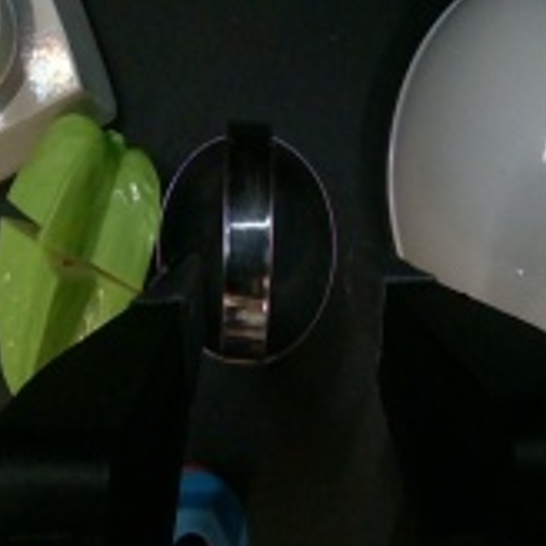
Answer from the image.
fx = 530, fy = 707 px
Is the camera more than 12 centimetres away from the spot at (297, 4)? Write 1 for yes and 0 for no. 1
From the camera's point of view, is the spot at (14, 121) or the spot at (268, 531) farther away? spot at (268, 531)
From where this photo was taken, how far away is the spot at (364, 464)? I need it in cm. Round it. 19
What's the spatial distance between the spot at (367, 134) and the spot at (324, 487)? I need it in cm. Round it. 9
How far does the camera sit from the spot at (324, 487)? I need it in cm. Round it. 19
How much distance separates the camera from the spot at (294, 541)? I need it in cm. Round it. 19
